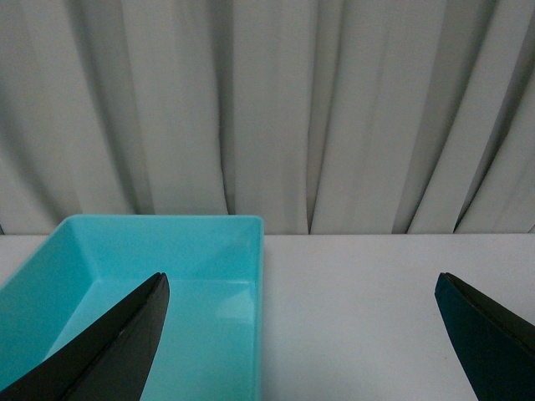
Operator: How far in front of the tool tip does the teal bin @ column 260, row 251 sit along the tool axis, ignoring sideways offset? Give it in mm. Reply in plain English.
Robot: About 199 mm.
Operator: Looking at the gripper, is the teal bin @ column 260, row 251 off to its left or its right? Reply in plain English.
Robot: Looks like left.
